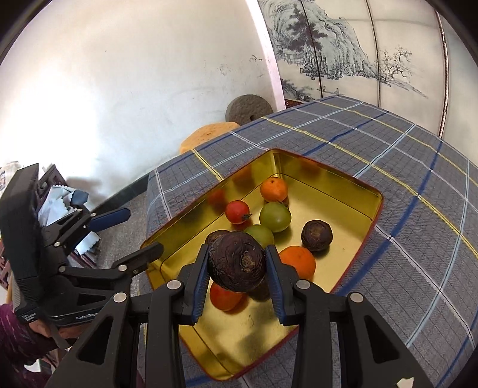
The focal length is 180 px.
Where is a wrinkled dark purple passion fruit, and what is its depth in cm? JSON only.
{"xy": [237, 263], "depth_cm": 9.7}
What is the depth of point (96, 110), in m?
1.036
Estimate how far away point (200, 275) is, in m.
0.085
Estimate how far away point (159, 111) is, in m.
1.299
